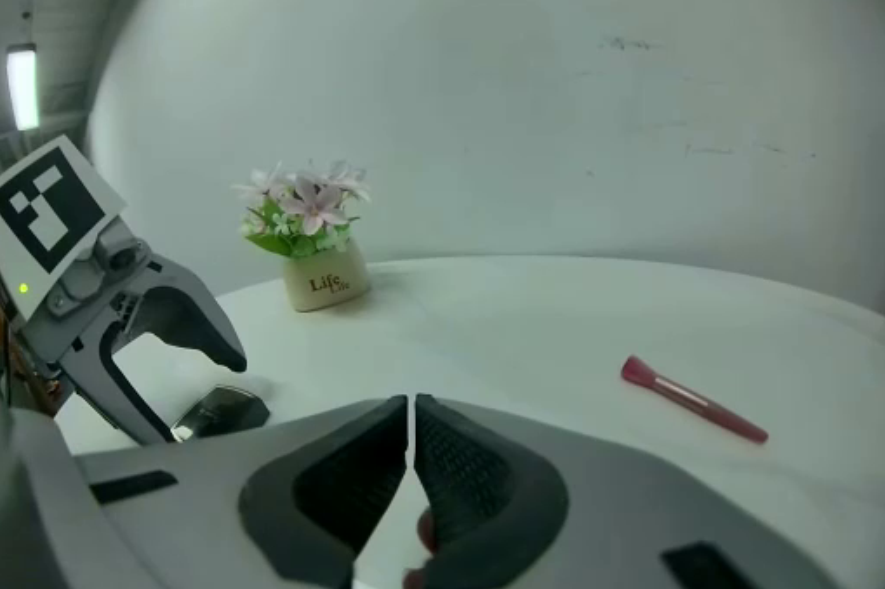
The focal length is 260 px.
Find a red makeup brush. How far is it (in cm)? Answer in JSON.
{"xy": [633, 372], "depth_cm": 15.1}
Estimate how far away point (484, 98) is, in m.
0.347
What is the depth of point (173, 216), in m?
0.867
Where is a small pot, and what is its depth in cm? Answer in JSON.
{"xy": [324, 278], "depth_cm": 33.6}
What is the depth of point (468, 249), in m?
0.450
